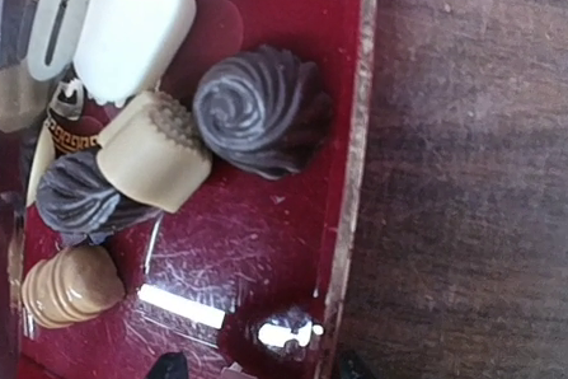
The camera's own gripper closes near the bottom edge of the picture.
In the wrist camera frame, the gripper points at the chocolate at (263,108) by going up.
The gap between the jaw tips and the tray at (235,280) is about 24 millimeters.
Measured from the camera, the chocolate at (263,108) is 80 millimeters away.
